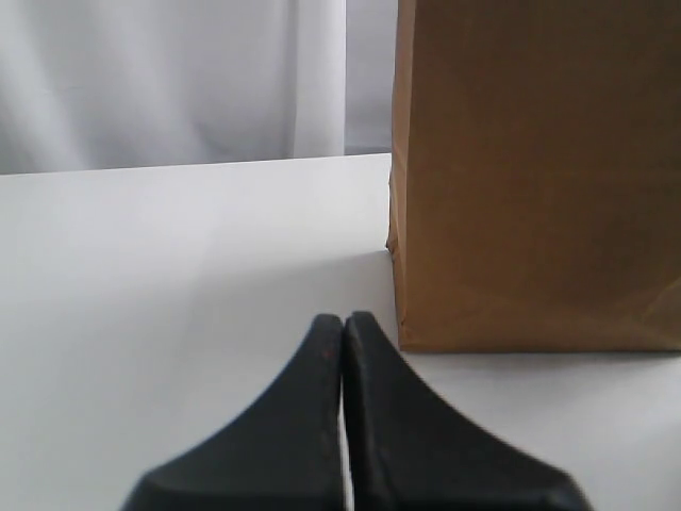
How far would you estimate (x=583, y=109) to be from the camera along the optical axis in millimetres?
273

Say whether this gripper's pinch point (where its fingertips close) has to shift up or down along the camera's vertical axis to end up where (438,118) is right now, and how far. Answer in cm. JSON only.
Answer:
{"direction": "up", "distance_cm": 9.3}

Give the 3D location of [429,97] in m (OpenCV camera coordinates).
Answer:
(0.048, -0.071, 0.276)

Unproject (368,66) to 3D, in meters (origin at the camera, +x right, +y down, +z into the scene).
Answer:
(0.038, -0.209, 0.663)

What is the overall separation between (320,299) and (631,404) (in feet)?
0.72

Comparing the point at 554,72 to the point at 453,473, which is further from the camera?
the point at 554,72

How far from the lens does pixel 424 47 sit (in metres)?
0.26

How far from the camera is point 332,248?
47.4 centimetres

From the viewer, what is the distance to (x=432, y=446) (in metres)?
0.06

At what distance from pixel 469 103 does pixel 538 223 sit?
0.08 m

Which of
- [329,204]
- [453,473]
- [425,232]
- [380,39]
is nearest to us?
[453,473]

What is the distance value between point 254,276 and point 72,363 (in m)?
0.15

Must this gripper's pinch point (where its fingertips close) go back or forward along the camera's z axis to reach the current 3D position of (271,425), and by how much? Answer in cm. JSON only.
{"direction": "back", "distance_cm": 4.8}

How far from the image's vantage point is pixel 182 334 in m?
0.39

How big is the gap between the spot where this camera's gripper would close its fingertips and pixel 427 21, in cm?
19.4

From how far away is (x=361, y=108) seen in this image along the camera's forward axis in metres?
0.69

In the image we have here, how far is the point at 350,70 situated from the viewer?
0.66 m

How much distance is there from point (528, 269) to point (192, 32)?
484 millimetres

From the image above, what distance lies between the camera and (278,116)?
0.68 meters

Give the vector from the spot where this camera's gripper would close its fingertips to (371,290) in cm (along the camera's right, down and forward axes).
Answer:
(2.5, 1.5, 30.4)

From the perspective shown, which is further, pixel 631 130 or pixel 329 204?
pixel 329 204

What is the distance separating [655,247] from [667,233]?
10 millimetres

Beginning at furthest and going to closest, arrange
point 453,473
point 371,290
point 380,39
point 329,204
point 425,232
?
point 380,39, point 329,204, point 371,290, point 425,232, point 453,473

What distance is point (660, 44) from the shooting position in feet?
0.83

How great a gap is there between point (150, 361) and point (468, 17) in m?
0.30

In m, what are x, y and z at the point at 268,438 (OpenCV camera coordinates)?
(-0.009, 0.027, 0.068)

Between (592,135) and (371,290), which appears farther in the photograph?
(371,290)
